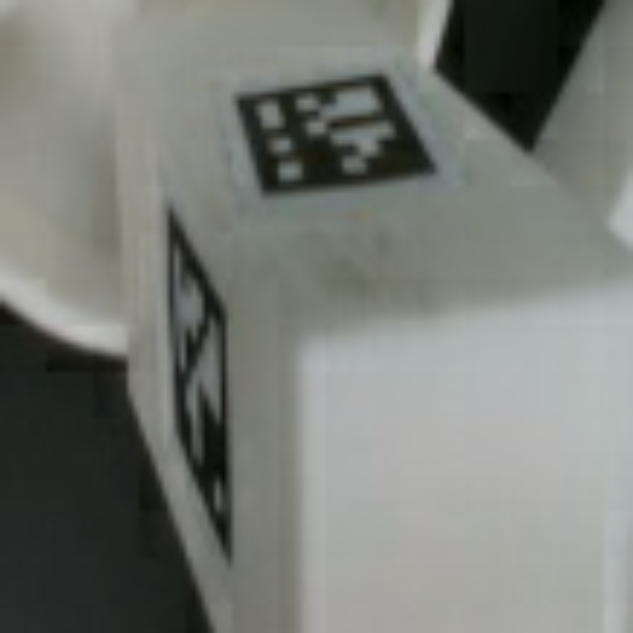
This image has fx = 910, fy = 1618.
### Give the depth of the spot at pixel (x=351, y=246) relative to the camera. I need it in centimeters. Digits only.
9

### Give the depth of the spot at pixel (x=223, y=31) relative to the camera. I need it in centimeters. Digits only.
13

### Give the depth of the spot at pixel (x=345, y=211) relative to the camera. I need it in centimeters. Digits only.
9

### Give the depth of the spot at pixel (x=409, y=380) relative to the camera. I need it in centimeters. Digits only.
8

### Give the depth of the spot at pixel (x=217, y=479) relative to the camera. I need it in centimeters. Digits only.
11

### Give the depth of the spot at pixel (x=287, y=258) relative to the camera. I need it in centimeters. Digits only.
9

